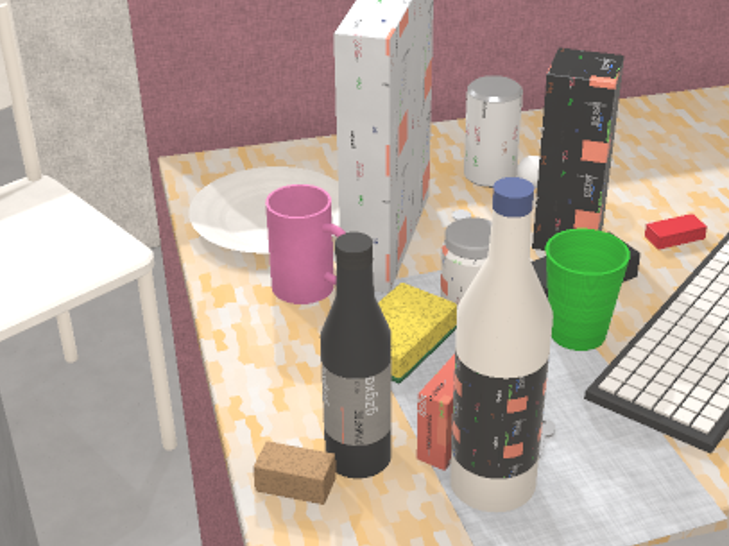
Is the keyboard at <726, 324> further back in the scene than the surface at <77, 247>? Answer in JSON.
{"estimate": false}
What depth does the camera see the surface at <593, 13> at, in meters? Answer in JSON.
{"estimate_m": 1.59}
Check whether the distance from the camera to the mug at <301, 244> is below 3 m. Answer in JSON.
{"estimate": true}
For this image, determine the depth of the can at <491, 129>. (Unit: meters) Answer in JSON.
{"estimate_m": 1.41}
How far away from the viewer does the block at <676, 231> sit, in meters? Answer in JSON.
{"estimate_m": 1.34}
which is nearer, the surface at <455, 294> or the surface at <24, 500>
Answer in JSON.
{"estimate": "surface at <455, 294>"}
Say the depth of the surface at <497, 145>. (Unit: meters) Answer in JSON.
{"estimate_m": 1.42}
